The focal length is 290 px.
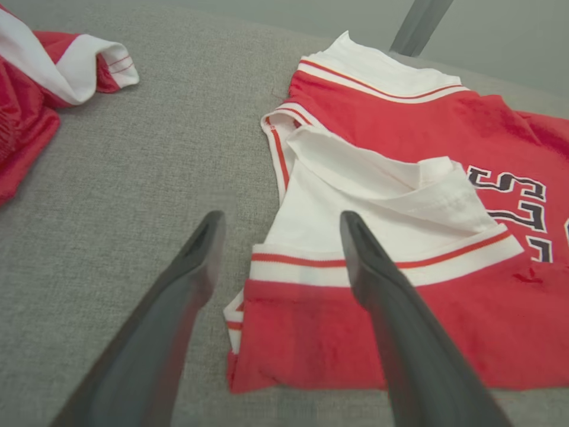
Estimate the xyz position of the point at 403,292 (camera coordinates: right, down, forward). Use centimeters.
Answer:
(3.0, 2.0, 7.4)

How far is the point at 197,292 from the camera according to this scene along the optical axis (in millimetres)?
80

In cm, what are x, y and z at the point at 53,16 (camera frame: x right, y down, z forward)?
(-21.5, -18.3, 24.4)

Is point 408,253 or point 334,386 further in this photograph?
point 408,253

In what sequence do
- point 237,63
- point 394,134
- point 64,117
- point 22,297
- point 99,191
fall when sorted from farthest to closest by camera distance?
1. point 237,63
2. point 394,134
3. point 64,117
4. point 99,191
5. point 22,297

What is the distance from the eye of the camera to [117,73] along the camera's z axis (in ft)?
0.62

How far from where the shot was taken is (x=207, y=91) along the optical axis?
0.21 meters

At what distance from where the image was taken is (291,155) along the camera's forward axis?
19.2 cm

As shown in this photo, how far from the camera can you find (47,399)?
0.357 ft

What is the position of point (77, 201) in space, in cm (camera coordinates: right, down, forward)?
(-11.1, -0.7, 14.9)

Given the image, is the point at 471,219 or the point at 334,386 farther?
the point at 471,219

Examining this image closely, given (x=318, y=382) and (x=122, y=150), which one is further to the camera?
(x=122, y=150)

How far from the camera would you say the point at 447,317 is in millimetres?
152

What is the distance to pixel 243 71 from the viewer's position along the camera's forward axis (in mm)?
239

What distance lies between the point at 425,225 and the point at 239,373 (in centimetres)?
12.7

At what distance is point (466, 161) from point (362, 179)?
10.3 cm

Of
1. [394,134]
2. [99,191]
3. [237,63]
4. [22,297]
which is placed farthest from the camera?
[237,63]

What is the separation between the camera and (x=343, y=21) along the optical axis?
0.56 meters

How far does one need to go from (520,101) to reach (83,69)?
43.7 centimetres

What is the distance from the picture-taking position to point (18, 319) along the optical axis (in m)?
0.12

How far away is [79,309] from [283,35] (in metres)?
0.31

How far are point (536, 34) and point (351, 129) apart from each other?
691mm

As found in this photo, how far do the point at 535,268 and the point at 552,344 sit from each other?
0.04m
